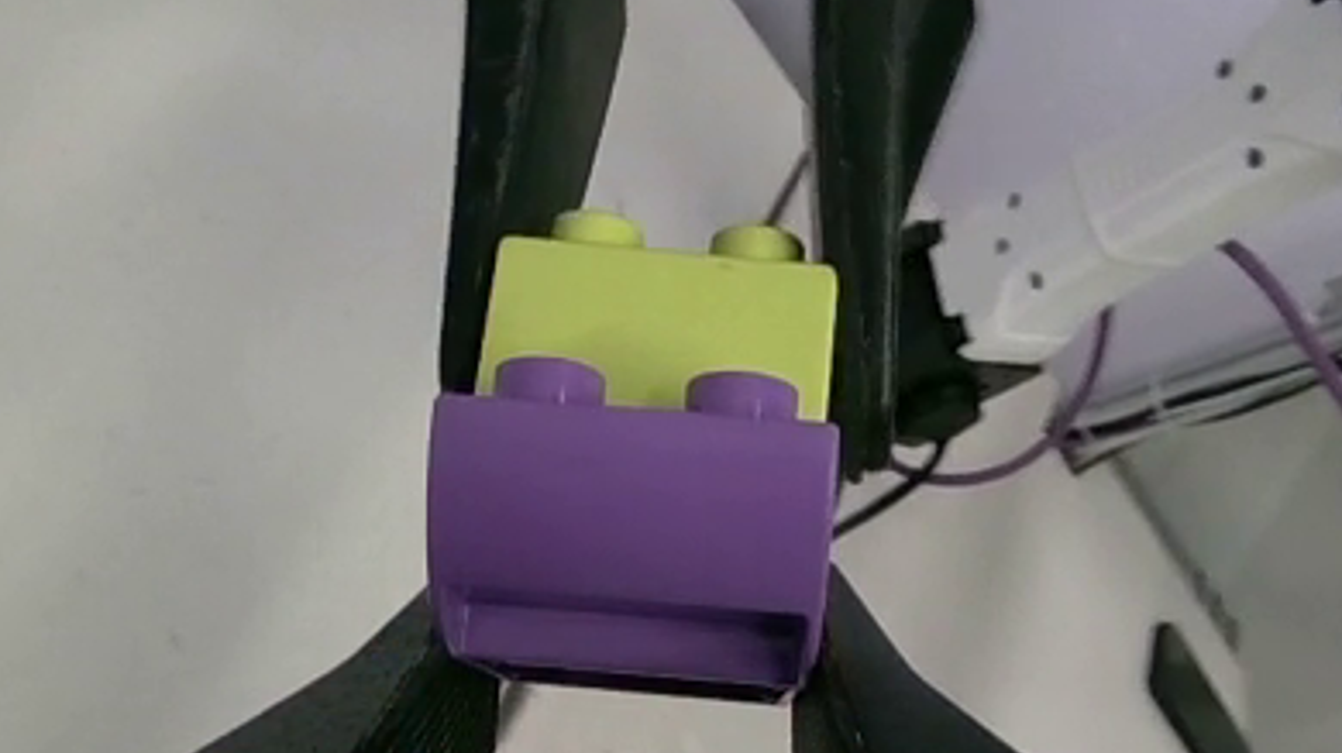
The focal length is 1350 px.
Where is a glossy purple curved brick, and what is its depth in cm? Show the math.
Pixel: (621, 548)
Edge pixels: (429, 508), (827, 543)
Span in the image = sqrt((827 - 429)**2 + (543 - 508)**2) = 400 px
Physical span ~ 3.1 cm
Distance from the camera = focal length * physical span / span in the image = 1350 * 3.1 / 400 = 10.5 cm
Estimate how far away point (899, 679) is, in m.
0.11
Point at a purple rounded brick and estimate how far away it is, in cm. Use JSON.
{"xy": [758, 397], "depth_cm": 10.8}
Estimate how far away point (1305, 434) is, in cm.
109.5
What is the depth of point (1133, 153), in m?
0.50
